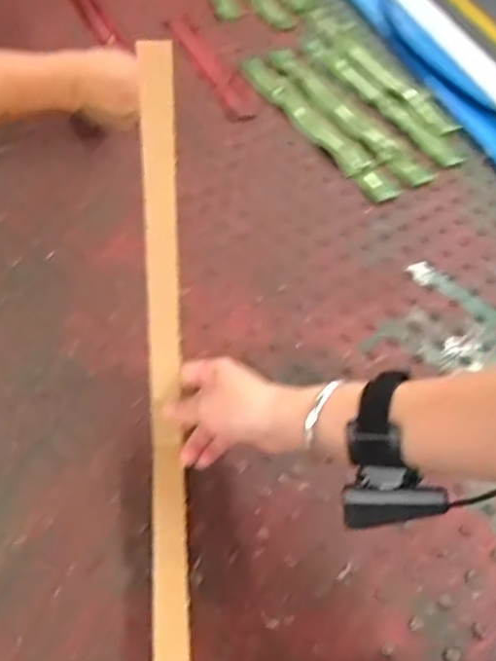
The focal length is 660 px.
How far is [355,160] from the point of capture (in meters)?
0.858

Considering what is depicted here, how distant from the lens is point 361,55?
106.2cm

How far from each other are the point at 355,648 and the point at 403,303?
1.150ft

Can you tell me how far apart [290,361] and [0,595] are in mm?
313

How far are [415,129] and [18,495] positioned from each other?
2.356ft

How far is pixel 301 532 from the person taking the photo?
50.2cm

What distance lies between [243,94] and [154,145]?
0.461 m

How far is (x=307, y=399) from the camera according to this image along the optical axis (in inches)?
18.01

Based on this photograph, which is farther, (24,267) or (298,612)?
(24,267)

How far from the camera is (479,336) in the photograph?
0.680m

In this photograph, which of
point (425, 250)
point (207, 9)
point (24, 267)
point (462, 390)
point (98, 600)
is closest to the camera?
point (462, 390)

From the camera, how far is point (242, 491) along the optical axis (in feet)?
1.707

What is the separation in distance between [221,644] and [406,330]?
35.0 centimetres

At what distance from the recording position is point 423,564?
50.0 centimetres

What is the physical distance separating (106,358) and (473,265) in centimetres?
43.6

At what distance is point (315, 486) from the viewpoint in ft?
1.728

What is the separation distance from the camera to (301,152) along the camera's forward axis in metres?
0.857

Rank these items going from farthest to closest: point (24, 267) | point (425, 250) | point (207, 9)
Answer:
point (207, 9)
point (425, 250)
point (24, 267)

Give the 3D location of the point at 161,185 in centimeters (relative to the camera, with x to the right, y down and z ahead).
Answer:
(-6.9, -11.5, 53.4)

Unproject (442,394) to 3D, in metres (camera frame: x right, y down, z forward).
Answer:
(0.118, 0.040, 0.401)

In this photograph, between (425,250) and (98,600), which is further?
(425,250)

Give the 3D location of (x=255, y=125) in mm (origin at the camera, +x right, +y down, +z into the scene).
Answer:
(9, -268, 884)

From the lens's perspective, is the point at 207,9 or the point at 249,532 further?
the point at 207,9
